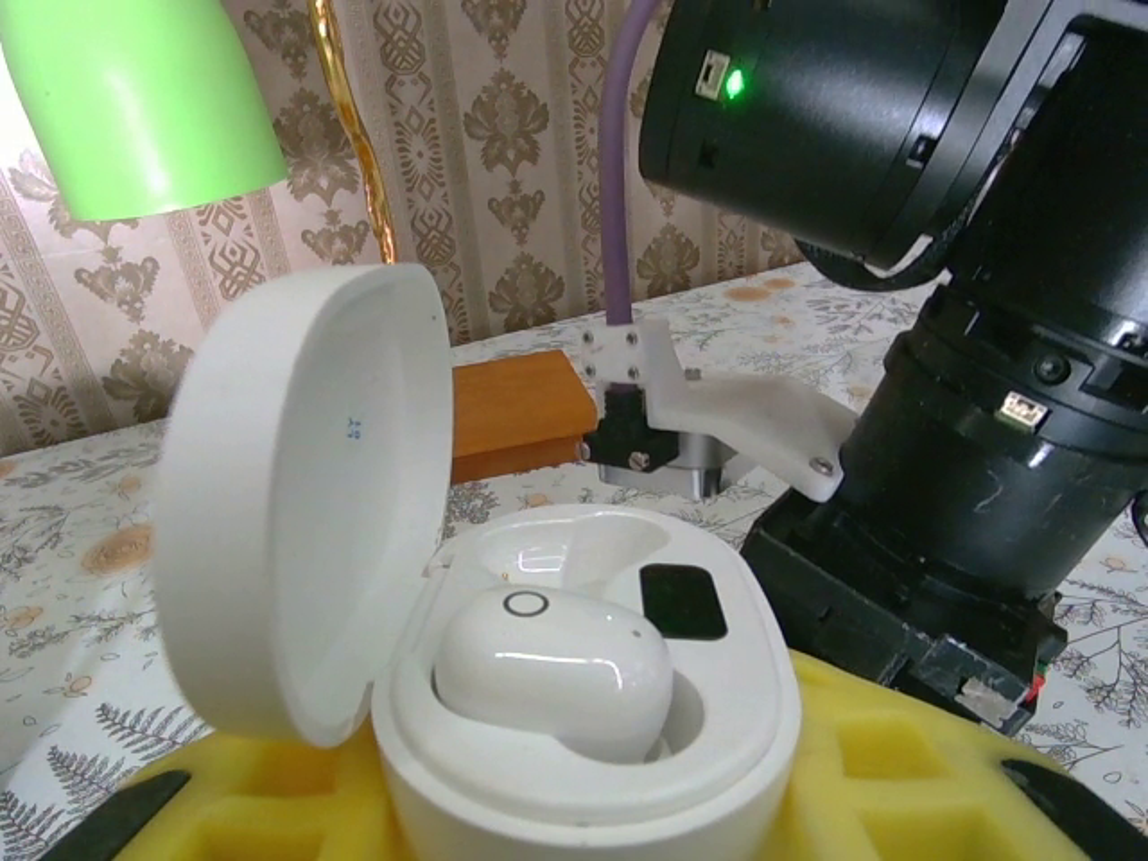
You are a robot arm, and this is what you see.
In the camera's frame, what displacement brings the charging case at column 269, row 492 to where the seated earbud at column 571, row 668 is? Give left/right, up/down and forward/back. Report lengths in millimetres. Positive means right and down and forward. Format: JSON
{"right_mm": 19, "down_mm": 16, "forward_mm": 13}

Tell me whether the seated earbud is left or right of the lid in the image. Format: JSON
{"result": "right"}

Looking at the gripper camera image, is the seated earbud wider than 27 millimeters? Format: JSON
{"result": false}

